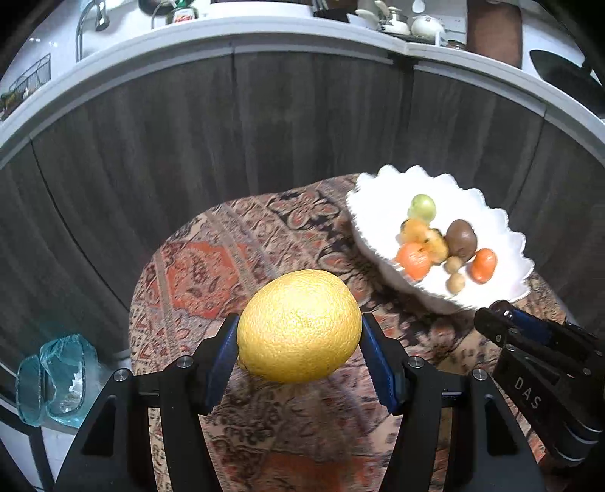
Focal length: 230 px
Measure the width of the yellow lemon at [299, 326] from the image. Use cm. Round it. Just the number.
6
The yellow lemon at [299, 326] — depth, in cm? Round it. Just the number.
9
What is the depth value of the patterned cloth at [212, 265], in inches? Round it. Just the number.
11
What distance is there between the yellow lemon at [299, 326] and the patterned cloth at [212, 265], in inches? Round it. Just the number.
9
